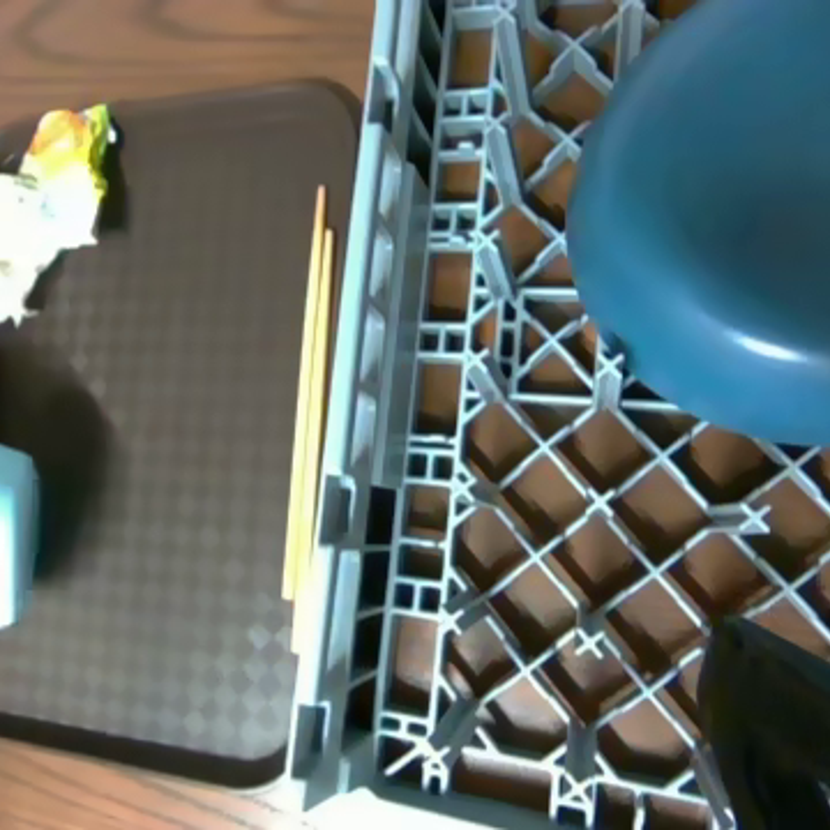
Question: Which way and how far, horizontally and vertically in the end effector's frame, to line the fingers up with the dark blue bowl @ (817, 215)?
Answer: right: 0.173 m, up: 0.026 m

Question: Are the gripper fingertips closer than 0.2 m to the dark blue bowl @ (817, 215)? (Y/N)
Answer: N

